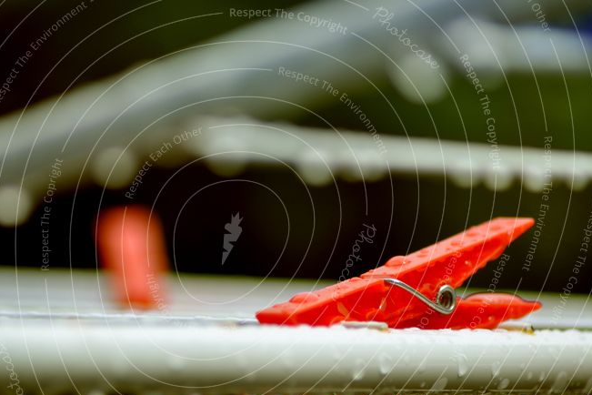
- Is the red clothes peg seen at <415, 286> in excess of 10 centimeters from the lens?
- Yes
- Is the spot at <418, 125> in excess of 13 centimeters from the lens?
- Yes
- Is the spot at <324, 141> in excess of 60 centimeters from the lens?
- No
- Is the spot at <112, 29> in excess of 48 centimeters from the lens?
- No
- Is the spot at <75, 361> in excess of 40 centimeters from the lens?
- No
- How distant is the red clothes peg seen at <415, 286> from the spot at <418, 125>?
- 6.8 centimeters
